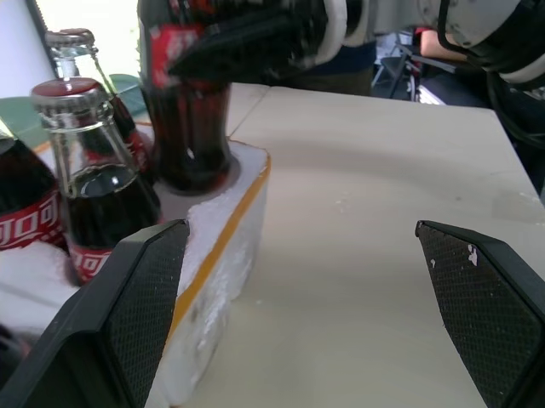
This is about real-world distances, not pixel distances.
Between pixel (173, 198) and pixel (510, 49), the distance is 9.8 in.
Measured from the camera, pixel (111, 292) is 2.4 in away.
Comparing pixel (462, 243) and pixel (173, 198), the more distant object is pixel (173, 198).
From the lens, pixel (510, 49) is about 8.8 in away.
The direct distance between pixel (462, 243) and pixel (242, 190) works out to 6.6 in.
